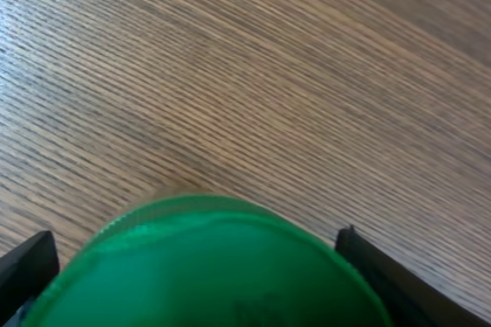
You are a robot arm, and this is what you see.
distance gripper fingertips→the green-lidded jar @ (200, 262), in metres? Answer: 0.036
